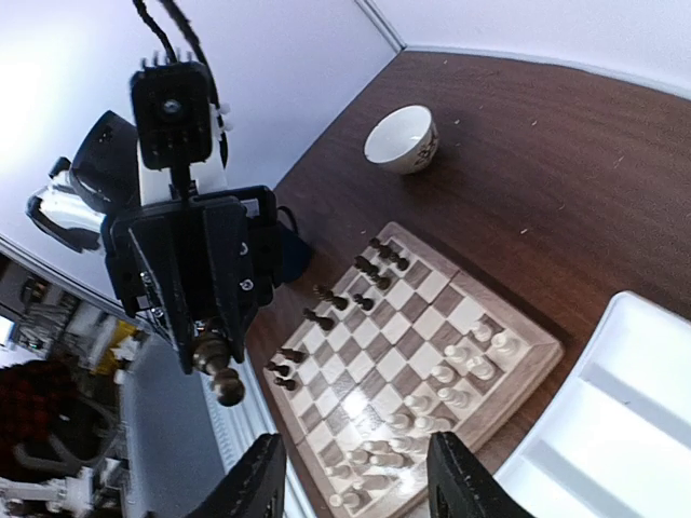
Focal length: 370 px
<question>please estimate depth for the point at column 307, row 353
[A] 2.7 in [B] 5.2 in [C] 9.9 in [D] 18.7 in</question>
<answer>[D]</answer>
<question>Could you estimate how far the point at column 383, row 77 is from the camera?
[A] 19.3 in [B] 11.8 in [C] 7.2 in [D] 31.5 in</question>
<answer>[D]</answer>
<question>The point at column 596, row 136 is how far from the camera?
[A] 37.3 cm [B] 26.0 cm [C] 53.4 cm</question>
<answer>[A]</answer>
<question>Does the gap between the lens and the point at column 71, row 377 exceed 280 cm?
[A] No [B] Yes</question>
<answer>[A]</answer>
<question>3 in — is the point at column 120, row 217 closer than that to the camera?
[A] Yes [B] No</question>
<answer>[B]</answer>
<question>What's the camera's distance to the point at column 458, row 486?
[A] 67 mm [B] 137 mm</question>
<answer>[A]</answer>
